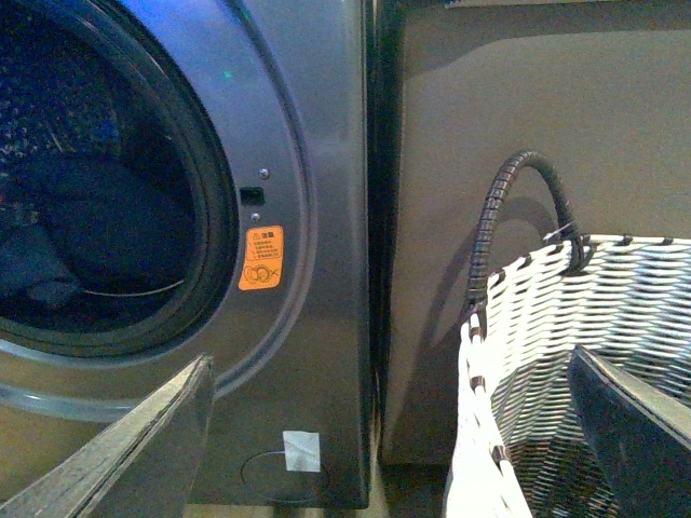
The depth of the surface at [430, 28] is 11.1 inches.
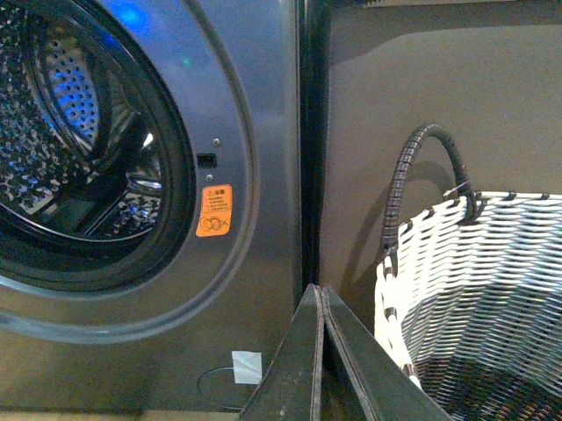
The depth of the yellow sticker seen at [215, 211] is 14.0 inches.
